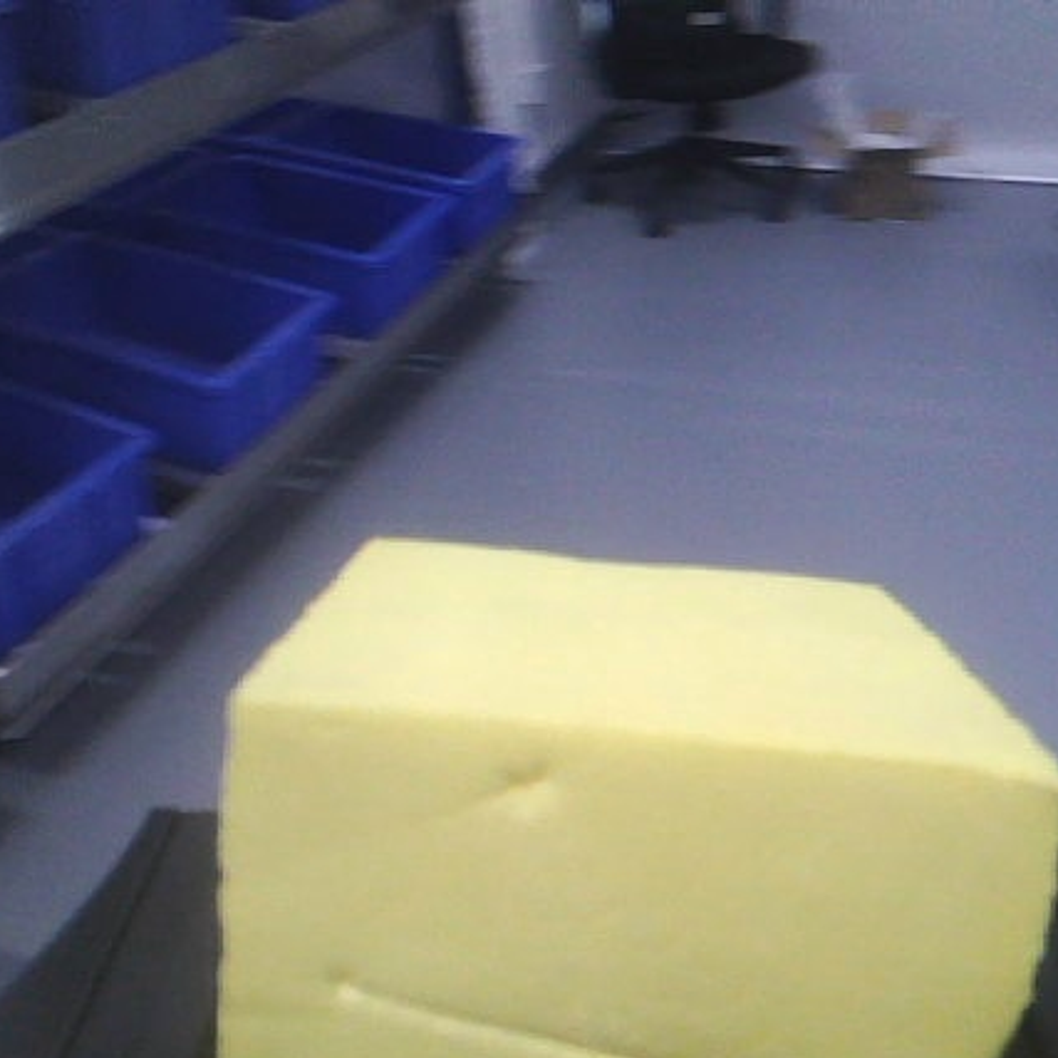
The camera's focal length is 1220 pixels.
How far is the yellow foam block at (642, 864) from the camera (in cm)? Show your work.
Physical size ~ 5.6 cm
Opposite edges: (224, 864), (1056, 864)
Size in pixels = 1056 - 224 = 832 px
Distance = focal length * physical size / size in pixels = 1220 * 5.6 / 832 = 8.2 cm
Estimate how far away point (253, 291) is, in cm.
204.8
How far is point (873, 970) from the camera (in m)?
0.084
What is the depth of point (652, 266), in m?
3.114
